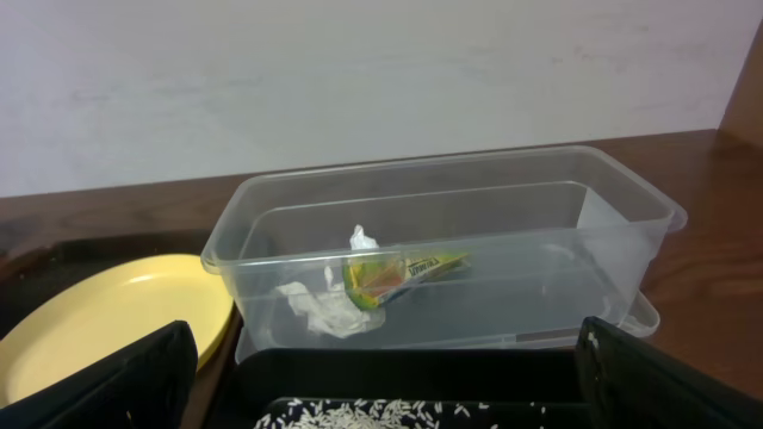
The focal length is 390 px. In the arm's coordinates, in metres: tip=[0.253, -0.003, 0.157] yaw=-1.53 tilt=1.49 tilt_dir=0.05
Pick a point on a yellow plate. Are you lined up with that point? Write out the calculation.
Yellow plate: pixel (155, 291)
Where the gripper would land if it went straight down: below the picture
Gap right in the picture ≈ -0.242 m
Gap up in the picture ≈ 0.227 m
Picture right, in the arm's axes = (cos(yaw), sin(yaw)) = (cos(-1.53), sin(-1.53)) = (0.041, -0.999)
Picture up, in the arm's axes = (-sin(yaw), cos(yaw)) = (0.999, 0.041)
Move = gap right × picture right + gap up × picture up = -0.242 × (0.041, -0.999) + 0.227 × (0.999, 0.041) = (0.217, 0.251) m
Goal = tip + move = (0.253, -0.003) + (0.217, 0.251) = (0.470, 0.248) m
Distance to move = √(0.217² + 0.251²) = 0.332 m
Lined up (within 0.02 m)? 0.332 ≥ 0.02, so no
